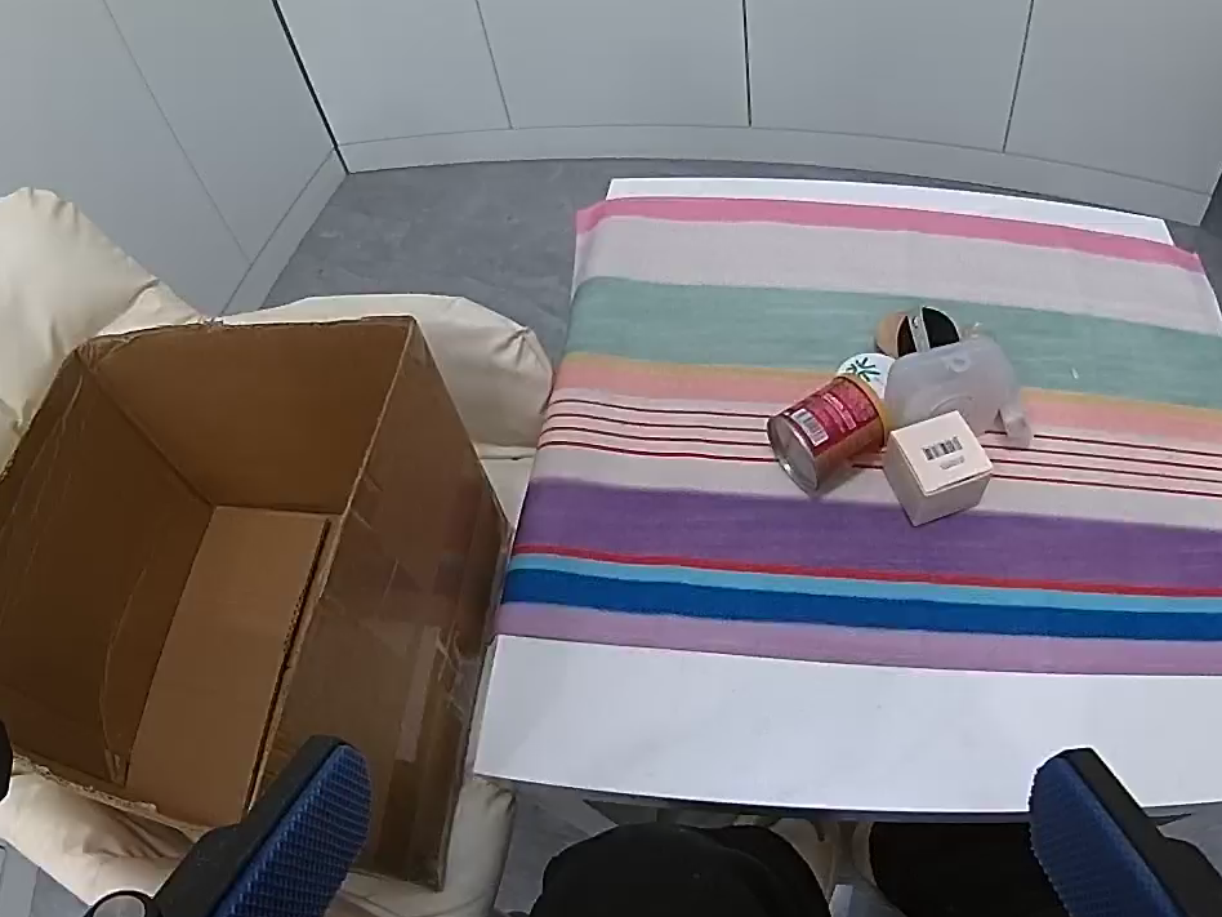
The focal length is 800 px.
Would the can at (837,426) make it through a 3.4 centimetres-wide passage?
No.

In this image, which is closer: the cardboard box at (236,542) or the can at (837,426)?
can

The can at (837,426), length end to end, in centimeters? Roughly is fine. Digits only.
8

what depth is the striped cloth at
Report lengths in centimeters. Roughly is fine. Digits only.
49

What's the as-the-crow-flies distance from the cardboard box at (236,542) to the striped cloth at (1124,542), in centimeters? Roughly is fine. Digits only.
68

